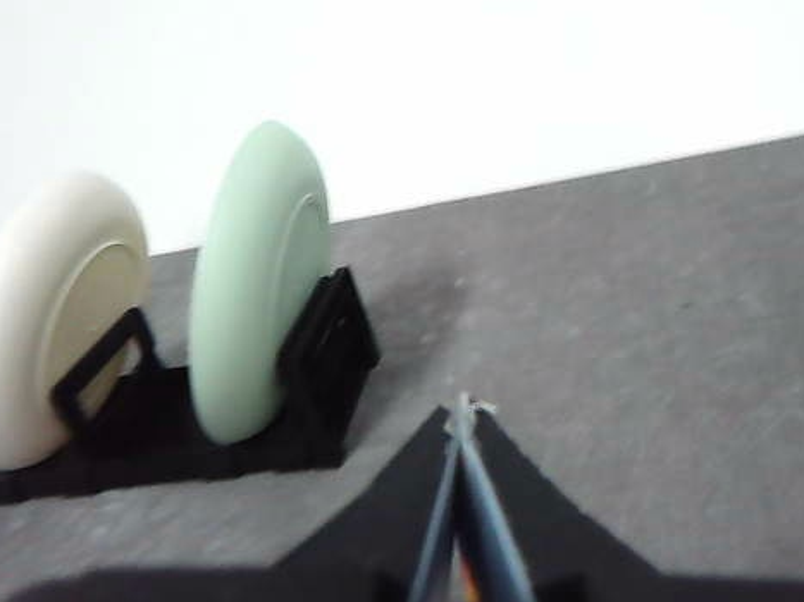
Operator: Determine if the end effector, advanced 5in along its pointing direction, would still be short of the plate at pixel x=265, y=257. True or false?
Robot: True.
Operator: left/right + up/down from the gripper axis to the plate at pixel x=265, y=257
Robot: Left: 106mm and down: 68mm.
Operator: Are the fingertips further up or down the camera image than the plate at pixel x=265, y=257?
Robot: Down.
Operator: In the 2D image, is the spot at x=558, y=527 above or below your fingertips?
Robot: Below.
